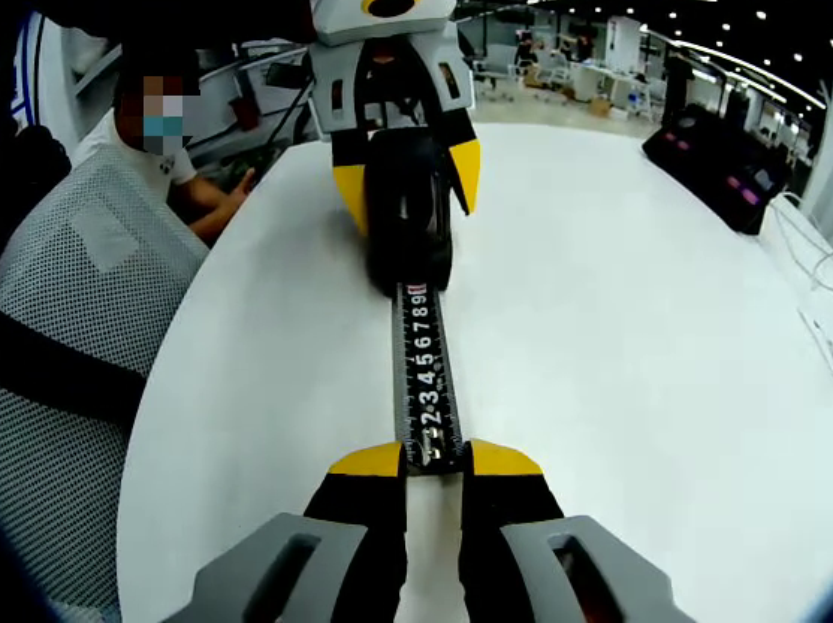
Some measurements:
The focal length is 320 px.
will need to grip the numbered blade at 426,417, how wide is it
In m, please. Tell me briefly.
The numbered blade at 426,417 is approximately 0.025 m in width.

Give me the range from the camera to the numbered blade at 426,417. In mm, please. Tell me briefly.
Relative to the camera, the numbered blade at 426,417 sits at a depth of 125 mm.

